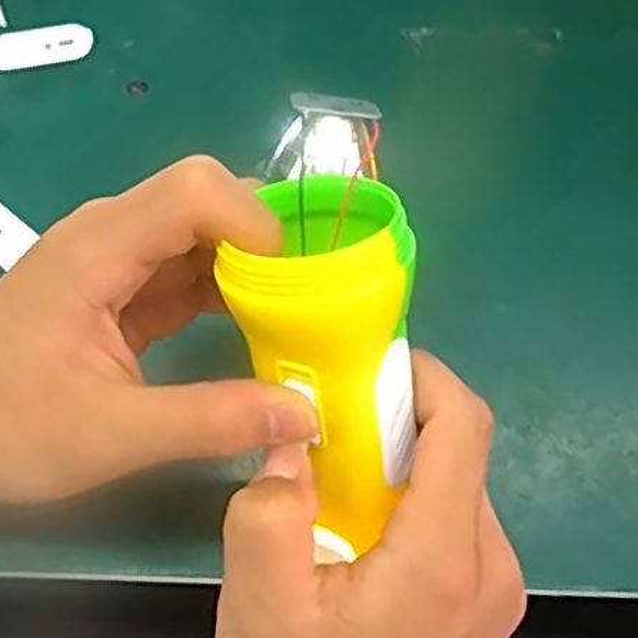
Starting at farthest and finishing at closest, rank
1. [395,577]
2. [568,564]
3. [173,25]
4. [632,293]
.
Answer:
1. [173,25]
2. [632,293]
3. [568,564]
4. [395,577]

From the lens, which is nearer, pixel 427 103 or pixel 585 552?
pixel 585 552

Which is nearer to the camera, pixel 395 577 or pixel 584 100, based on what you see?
pixel 395 577

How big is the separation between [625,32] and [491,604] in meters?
0.29

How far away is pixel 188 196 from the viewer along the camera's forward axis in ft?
0.65

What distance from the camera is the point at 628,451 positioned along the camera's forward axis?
341 mm

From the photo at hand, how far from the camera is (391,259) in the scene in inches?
7.95

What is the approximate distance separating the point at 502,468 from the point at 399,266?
16.1cm

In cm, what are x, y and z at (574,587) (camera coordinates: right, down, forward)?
(9.8, 10.1, 32.6)

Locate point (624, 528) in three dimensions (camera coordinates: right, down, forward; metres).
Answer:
(0.119, 0.081, 0.330)

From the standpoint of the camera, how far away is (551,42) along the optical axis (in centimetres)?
39.1

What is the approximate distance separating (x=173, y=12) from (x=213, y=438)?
26.2 cm

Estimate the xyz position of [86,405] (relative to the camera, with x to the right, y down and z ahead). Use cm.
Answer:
(-6.0, 2.2, 22.0)

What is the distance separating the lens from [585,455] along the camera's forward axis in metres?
0.34

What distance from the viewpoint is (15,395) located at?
0.720 feet

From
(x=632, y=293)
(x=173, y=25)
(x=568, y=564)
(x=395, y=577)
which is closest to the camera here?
(x=395, y=577)

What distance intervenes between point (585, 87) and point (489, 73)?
46mm

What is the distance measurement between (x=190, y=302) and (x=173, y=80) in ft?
0.56

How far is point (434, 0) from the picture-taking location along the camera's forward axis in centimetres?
39.7

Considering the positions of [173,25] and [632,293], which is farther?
[173,25]

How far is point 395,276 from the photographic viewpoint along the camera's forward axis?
20.4 cm

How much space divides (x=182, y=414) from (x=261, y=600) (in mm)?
50

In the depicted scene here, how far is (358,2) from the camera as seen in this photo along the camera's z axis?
15.73 inches
